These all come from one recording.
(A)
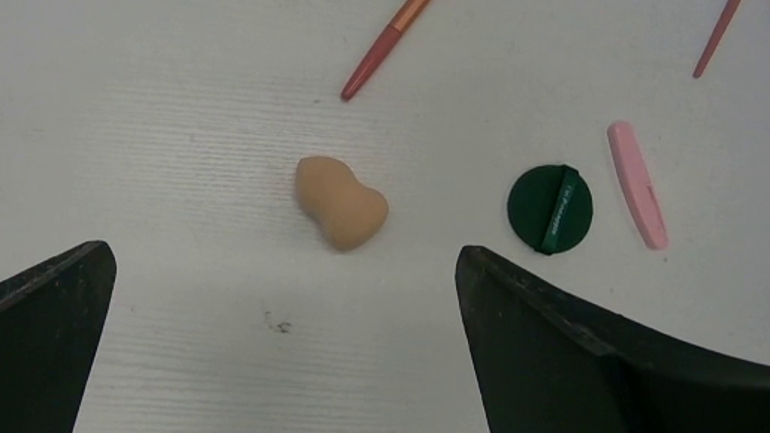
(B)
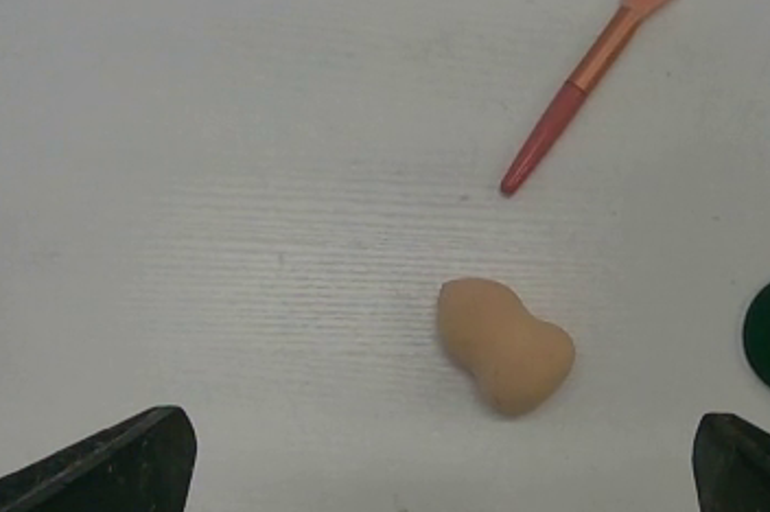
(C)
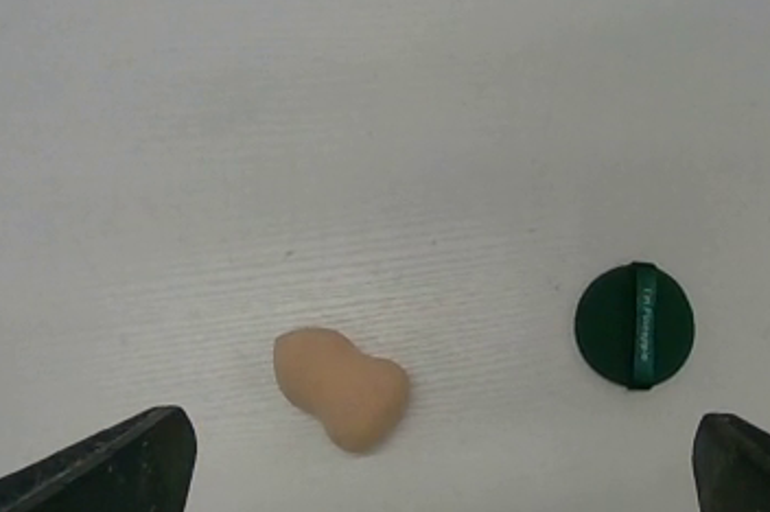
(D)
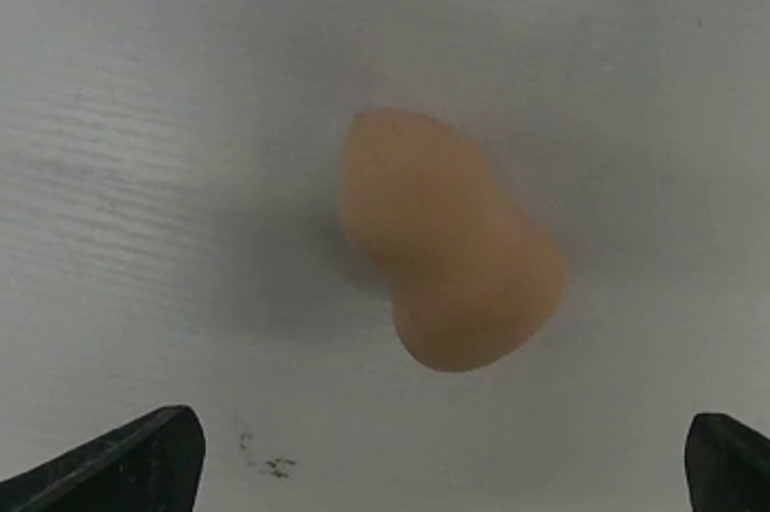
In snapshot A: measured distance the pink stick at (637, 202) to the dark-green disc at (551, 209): 5.4cm.
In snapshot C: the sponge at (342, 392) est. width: 3.1cm.
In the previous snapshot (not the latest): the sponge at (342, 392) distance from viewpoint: 31.7cm.
